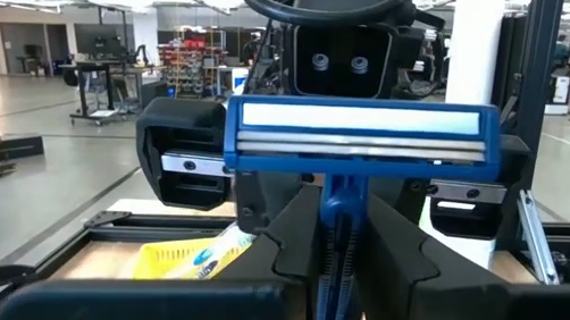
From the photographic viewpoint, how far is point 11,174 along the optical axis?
3.55 meters

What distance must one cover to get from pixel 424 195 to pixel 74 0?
580.0 cm

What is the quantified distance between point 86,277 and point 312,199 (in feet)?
1.89

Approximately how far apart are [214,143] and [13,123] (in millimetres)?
5671

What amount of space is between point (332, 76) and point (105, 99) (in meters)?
5.99

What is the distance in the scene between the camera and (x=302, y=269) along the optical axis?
6.3 cm

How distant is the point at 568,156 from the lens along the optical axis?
12.834 feet

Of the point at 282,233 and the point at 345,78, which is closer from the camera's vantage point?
the point at 282,233

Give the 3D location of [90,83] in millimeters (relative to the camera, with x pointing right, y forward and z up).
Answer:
(-2790, 5335, 1105)

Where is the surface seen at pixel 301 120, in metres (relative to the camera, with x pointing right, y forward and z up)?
(0.003, 0.073, 0.008)

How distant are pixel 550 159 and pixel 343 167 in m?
4.69

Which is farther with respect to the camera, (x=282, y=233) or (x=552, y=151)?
(x=552, y=151)

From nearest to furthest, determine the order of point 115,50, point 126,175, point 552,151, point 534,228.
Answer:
point 534,228 → point 126,175 → point 552,151 → point 115,50

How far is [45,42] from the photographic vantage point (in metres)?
5.03

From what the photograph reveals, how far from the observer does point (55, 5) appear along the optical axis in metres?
4.85

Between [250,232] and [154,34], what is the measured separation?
5385 millimetres

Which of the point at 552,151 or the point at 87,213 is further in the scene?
the point at 552,151

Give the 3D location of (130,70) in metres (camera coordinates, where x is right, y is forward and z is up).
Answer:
(-2.134, 5.110, 1.234)

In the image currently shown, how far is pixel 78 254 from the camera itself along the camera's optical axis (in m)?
0.62

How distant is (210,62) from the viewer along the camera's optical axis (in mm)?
4878

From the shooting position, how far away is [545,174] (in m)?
3.40

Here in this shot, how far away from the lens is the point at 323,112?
0.241 feet

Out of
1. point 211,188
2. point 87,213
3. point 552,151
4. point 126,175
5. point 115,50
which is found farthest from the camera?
point 115,50
